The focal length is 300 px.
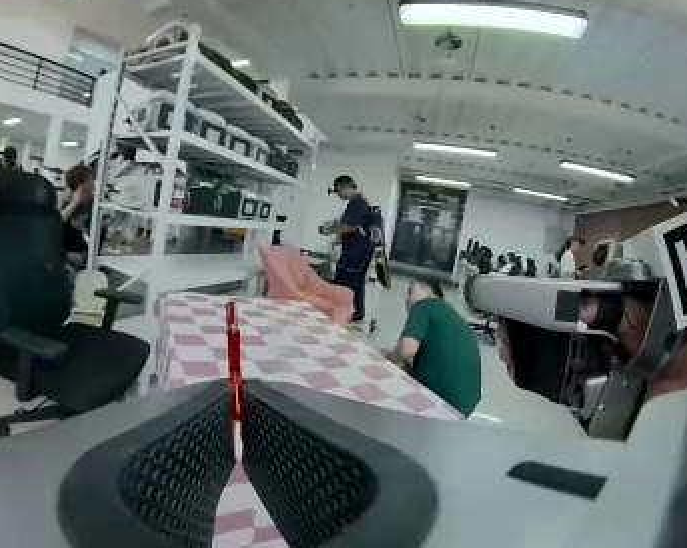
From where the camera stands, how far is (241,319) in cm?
95.6

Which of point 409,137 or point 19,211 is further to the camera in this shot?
point 409,137

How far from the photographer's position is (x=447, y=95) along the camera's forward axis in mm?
3215

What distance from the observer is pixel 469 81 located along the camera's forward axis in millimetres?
3116

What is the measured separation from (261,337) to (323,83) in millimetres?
3698

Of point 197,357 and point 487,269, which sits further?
point 487,269

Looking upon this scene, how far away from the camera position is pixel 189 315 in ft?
2.826

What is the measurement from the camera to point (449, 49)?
1.953 meters

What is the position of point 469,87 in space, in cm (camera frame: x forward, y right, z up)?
(313.0, 153.9, 199.5)

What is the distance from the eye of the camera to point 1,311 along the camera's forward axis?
621 millimetres

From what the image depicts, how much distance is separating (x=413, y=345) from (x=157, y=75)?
2.116 metres

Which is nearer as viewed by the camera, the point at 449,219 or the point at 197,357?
the point at 197,357

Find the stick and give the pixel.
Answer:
(233, 363)

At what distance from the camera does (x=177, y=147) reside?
1.188m

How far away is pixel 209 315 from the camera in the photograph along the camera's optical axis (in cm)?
91.7

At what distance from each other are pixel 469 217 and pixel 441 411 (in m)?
6.635

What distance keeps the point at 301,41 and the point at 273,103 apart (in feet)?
3.495

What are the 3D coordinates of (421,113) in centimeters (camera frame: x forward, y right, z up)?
(425.7, 126.2, 229.4)
